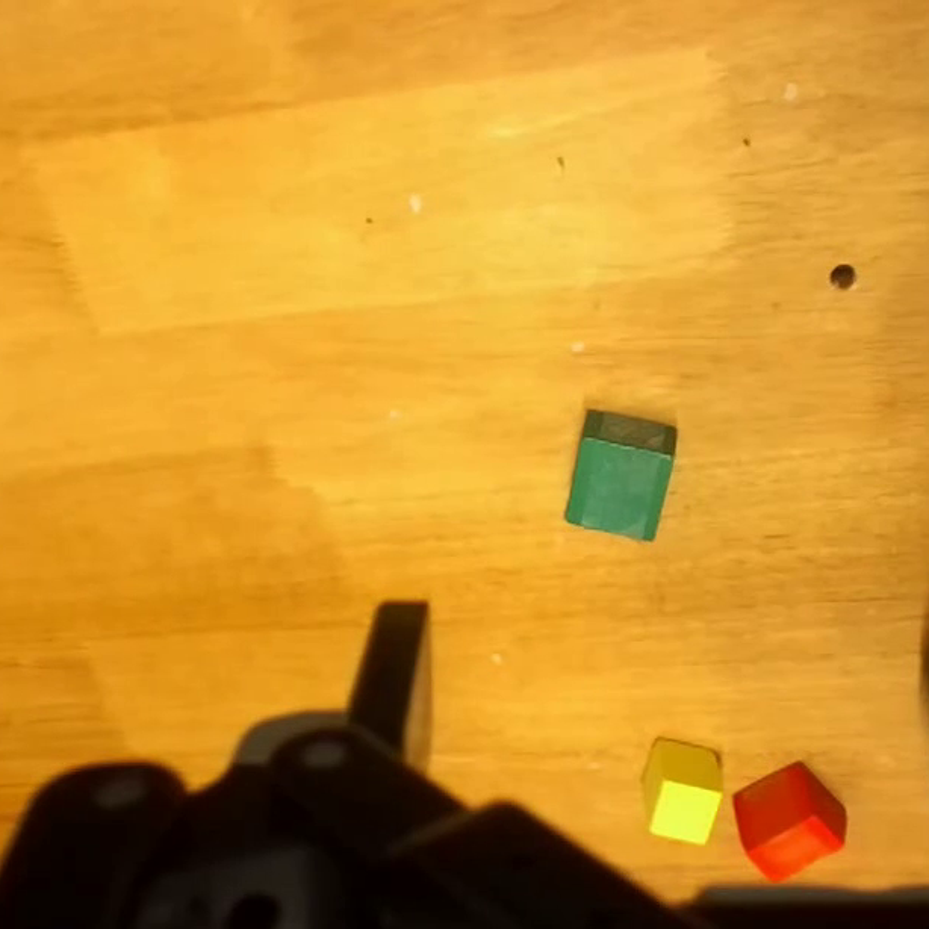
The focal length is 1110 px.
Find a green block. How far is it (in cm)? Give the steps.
Pixel: (627, 451)
Edges: (609, 531), (633, 417)
Size in the image = √((633 - 609)² + (531 - 417)²) = 116 px
Physical size ≈ 4.6 cm
Distance = focal length × physical size / size in the image = 1110 × 4.6 / 116 = 44.0 cm
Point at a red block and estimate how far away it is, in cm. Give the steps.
Pixel: (787, 811)
Edges: (743, 845), (832, 796)
Size in the image = √((832 - 743)² + (845 - 796)²) = 102 px
Physical size ≈ 4.7 cm
Distance = focal length × physical size / size in the image = 1110 × 4.7 / 102 = 51.1 cm
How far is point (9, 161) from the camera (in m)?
0.43
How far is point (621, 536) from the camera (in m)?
0.44
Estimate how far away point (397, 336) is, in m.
0.45
